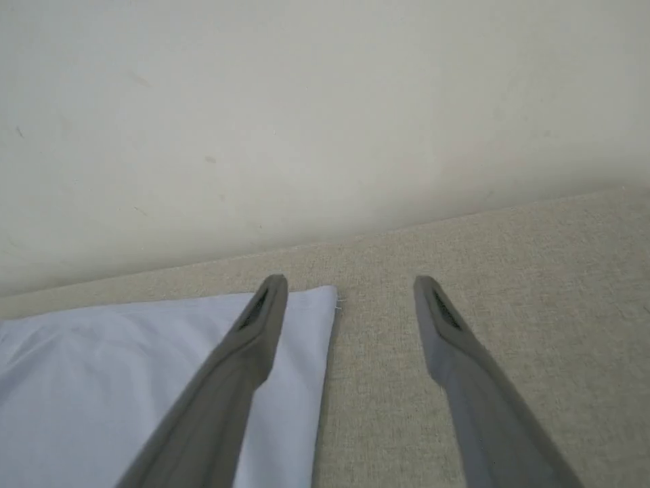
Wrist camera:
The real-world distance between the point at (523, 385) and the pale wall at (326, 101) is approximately 9.9 inches.
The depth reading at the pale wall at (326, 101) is 10.8 inches.
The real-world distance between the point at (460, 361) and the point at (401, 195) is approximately 11.4 inches.
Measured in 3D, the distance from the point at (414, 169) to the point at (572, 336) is 7.5 inches.
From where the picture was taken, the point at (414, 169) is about 12.5 inches away.
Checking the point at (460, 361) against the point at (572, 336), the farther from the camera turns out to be the point at (572, 336).
